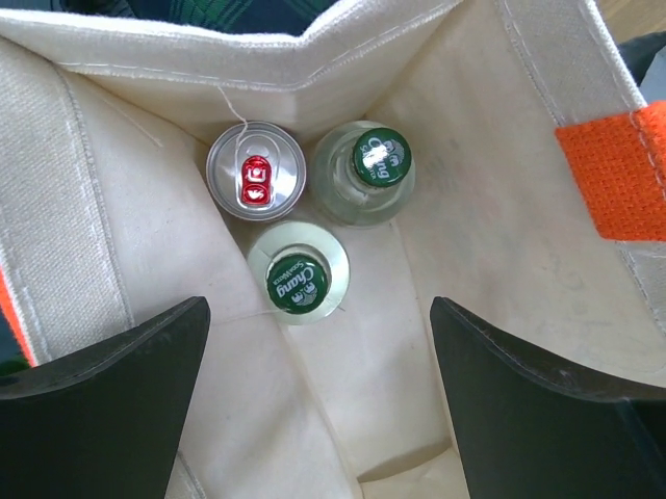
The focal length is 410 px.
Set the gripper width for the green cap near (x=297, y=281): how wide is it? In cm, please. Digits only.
2.7
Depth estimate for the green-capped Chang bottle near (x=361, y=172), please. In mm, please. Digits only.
184
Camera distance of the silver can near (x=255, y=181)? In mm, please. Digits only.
213
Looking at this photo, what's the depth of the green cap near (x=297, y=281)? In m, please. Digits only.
0.184
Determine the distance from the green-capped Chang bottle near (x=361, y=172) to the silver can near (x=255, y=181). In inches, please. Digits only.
2.4
